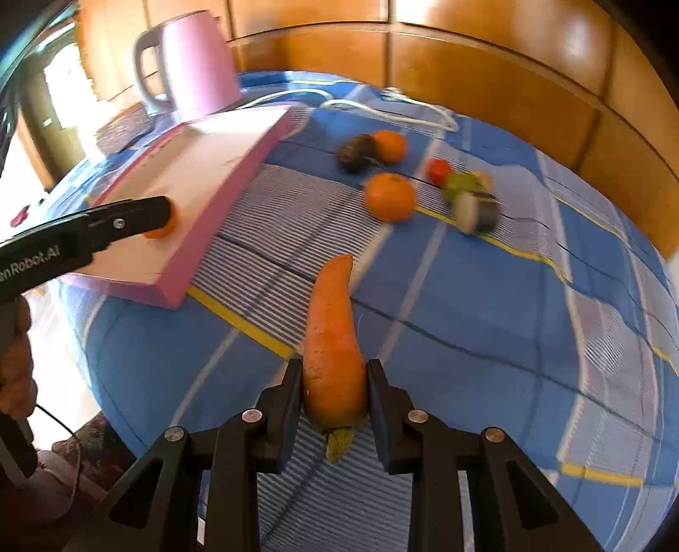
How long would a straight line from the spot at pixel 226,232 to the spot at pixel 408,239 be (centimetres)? 13.6 cm
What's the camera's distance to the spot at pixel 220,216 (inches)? 7.1 in
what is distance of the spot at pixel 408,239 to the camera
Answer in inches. 7.1 in
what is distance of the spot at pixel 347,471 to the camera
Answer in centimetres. 10.0 cm
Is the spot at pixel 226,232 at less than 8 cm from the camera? No
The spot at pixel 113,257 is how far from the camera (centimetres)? 17.7 cm
